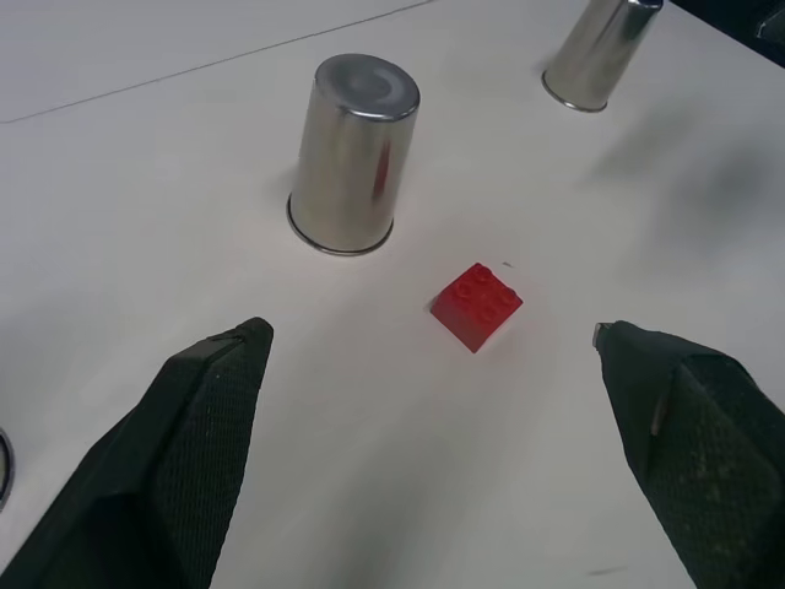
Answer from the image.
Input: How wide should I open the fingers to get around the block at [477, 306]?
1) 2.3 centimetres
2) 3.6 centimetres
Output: 2)
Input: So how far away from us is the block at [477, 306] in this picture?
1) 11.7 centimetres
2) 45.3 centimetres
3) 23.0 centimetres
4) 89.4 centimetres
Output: 3)
